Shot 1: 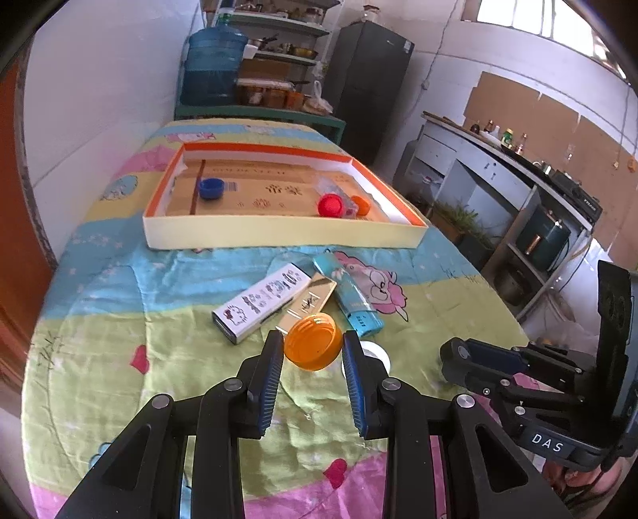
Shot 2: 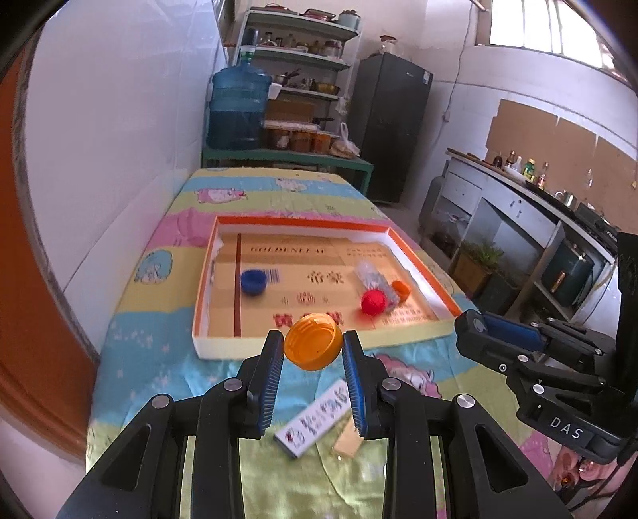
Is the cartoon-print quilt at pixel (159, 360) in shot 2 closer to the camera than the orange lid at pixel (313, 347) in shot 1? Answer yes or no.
no
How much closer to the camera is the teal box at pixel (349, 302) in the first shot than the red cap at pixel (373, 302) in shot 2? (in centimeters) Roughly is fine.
9
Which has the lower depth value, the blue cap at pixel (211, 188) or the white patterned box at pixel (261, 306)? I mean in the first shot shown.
white patterned box
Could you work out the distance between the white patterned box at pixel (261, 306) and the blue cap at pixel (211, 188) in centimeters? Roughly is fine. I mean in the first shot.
18
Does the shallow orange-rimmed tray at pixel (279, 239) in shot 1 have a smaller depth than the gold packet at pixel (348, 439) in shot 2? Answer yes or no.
no
